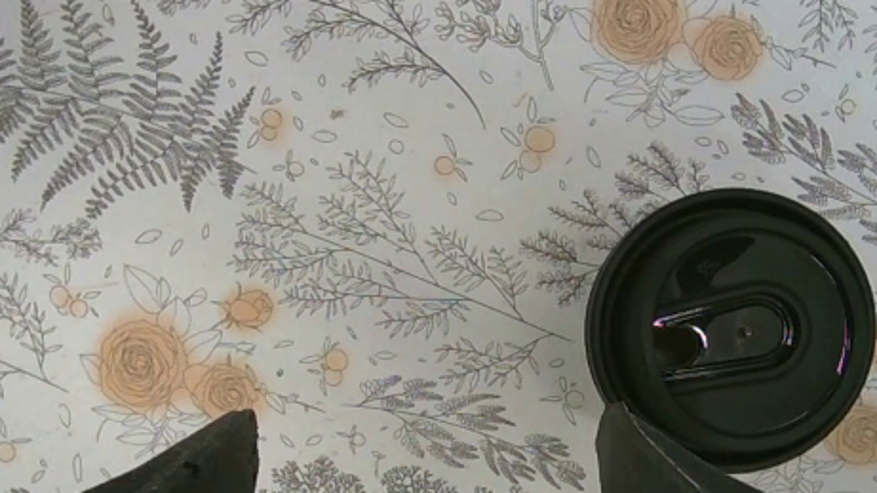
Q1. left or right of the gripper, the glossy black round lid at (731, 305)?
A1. Relative to the end effector, the glossy black round lid at (731, 305) falls on the right.

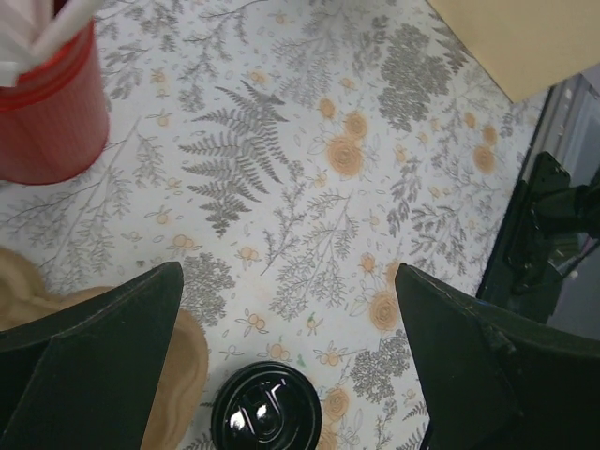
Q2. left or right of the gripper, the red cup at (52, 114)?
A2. Relative to the end effector, the red cup at (52, 114) falls on the left.

